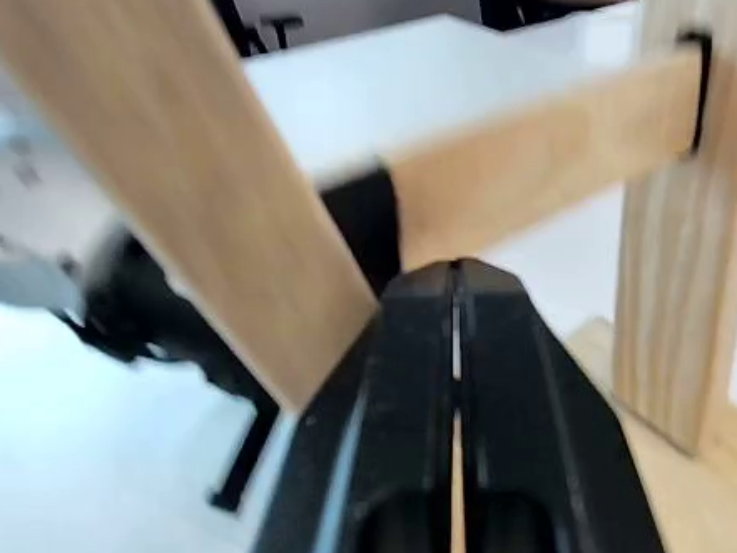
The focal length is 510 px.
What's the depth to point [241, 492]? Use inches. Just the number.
8.4
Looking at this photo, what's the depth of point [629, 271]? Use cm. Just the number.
16.9
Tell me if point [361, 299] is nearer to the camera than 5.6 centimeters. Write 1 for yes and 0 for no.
0
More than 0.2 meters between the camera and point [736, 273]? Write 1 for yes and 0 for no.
0
